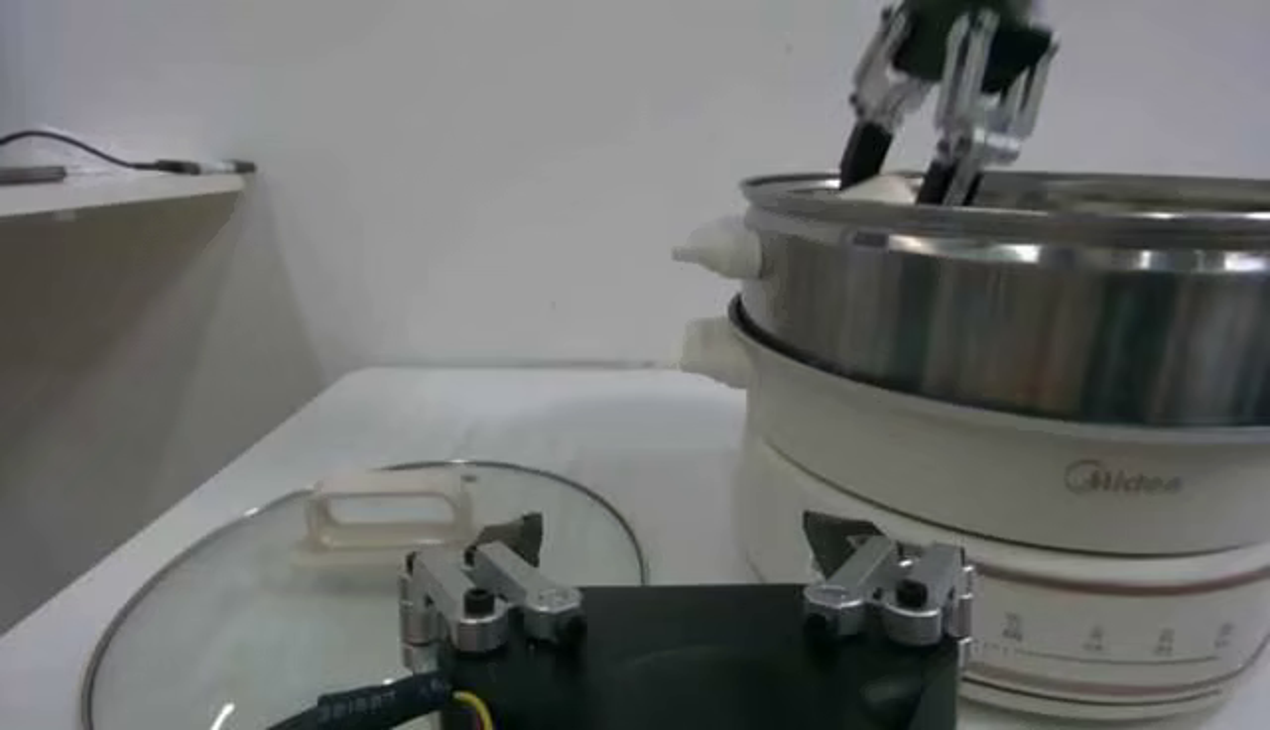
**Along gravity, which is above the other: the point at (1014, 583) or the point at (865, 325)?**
The point at (865, 325)

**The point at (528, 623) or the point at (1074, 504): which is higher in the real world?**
The point at (528, 623)

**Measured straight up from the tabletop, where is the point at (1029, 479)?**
12.8 centimeters

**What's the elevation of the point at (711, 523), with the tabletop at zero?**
0.0 centimeters

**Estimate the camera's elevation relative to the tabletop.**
25.1 centimeters

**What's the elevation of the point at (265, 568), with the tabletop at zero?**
0.0 centimeters

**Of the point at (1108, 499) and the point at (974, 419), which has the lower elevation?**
The point at (1108, 499)

